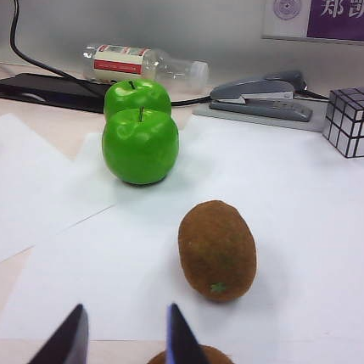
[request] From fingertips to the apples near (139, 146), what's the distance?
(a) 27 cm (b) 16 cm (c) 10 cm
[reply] a
